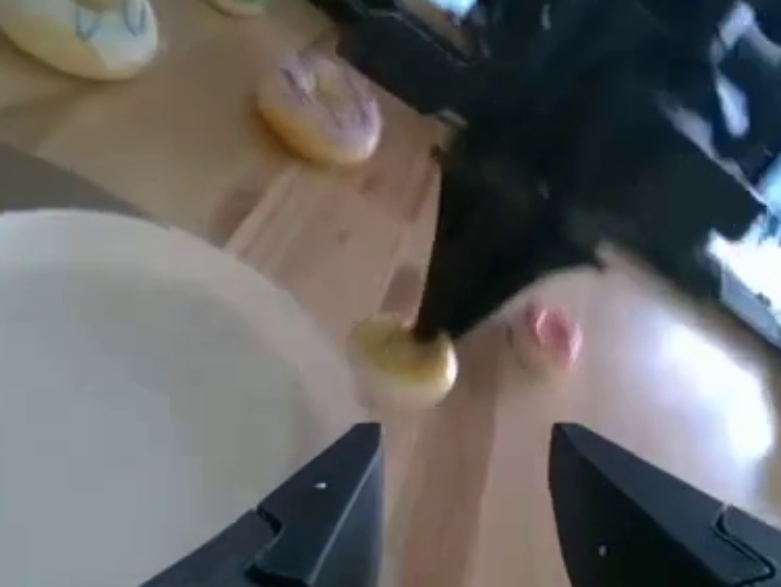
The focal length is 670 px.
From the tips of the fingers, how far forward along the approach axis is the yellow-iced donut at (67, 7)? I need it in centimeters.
27.1cm
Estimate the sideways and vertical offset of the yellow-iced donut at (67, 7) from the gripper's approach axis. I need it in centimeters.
left 18.5cm, up 9.1cm
